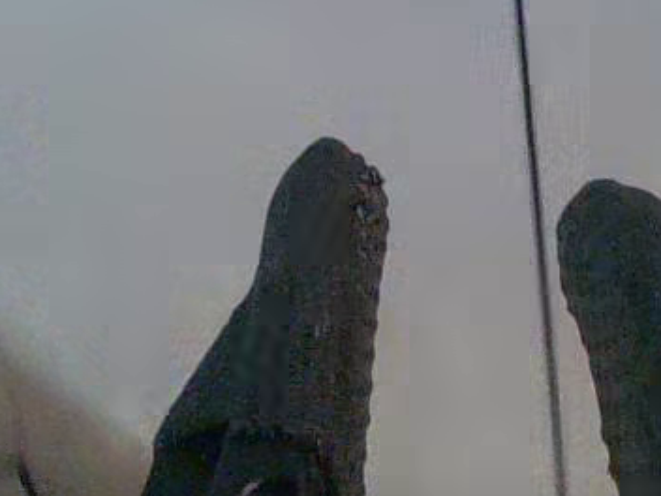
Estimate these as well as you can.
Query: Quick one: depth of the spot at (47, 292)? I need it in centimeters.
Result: I'd estimate 39.5 centimeters.
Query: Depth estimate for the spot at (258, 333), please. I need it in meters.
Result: 0.070 meters from the camera.
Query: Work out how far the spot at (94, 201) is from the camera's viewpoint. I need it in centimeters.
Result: Roughly 32.3 centimeters.
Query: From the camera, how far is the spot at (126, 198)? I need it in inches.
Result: Maybe 12.5 inches.
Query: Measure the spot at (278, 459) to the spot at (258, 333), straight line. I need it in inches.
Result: Roughly 0.5 inches.
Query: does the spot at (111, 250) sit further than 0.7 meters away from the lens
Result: No
